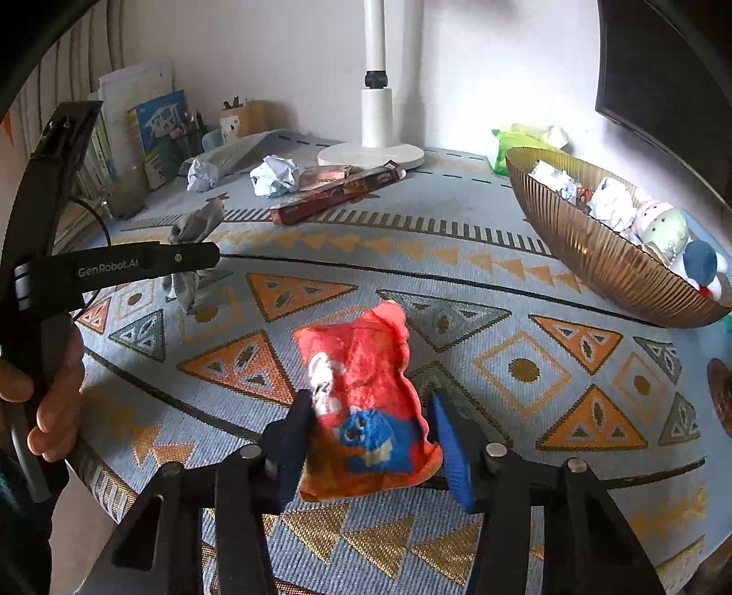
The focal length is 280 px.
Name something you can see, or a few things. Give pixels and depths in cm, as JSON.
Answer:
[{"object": "basket", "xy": [595, 256], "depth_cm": 12.5}, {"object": "red plush toy", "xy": [362, 408], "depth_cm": 9.7}, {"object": "rug", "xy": [526, 366], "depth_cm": 13.2}]

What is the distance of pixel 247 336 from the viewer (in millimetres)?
152

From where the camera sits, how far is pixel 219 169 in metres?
0.366

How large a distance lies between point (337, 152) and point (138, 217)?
0.338 meters

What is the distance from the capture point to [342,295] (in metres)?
0.172

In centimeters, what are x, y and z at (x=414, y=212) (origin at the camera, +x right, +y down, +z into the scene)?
(4.3, -10.3, 24.5)

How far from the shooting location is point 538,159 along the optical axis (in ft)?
0.738

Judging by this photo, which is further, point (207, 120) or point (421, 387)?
point (207, 120)

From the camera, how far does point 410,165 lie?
32.0 centimetres

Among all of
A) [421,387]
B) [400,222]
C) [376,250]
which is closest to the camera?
[421,387]

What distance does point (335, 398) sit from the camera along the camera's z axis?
9.9cm

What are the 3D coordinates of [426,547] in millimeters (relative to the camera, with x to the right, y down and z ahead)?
(22, 84, 80)

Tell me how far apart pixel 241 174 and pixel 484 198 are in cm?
35.6

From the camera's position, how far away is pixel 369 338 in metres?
0.115

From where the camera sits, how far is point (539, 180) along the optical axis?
20.0 cm

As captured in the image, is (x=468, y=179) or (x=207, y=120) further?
(x=207, y=120)

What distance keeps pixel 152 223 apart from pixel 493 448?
434 millimetres

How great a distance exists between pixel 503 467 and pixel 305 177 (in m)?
0.312
